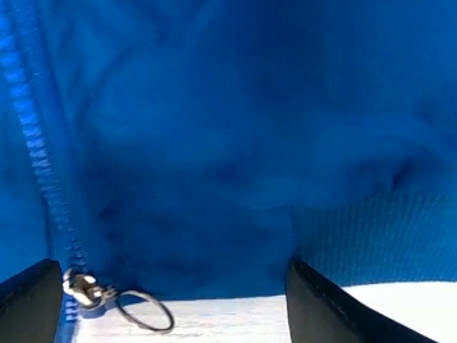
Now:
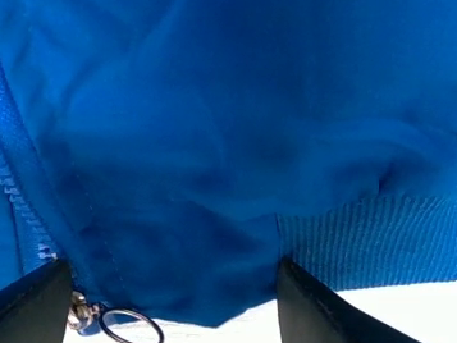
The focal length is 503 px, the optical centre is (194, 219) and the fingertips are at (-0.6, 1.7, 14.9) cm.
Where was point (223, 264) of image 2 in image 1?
[236, 252]
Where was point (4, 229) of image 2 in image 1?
[35, 210]
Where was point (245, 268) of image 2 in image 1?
[257, 257]
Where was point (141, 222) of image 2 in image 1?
[159, 208]
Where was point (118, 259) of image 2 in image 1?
[133, 243]
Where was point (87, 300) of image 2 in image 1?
[99, 282]
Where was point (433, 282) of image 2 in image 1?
[441, 281]
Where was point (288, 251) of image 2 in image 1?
[301, 244]
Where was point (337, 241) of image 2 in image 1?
[350, 235]
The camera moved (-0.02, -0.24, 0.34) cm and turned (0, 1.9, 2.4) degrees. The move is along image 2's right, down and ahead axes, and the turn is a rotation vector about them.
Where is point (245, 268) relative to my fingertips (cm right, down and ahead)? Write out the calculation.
Same point in image 1: (257, 257)
Lens distortion: small, but the parallax is too slight for a reliable depth
Depth by eye ≈ 13.8 cm
Right of the camera = (x - centre x) × depth / focal length = (245 - 194) × 13.8 / 503 = 1.4 cm
Down from the camera = (y - centre y) × depth / focal length = (268 - 219) × 13.8 / 503 = 1.3 cm
From the fingertips = (right, down, depth) - fingertips = (1.4, 1.3, 13.8) - (-0.6, 1.7, 14.9) = (2.0, -0.4, -1.1) cm
Between the fingers? maybe
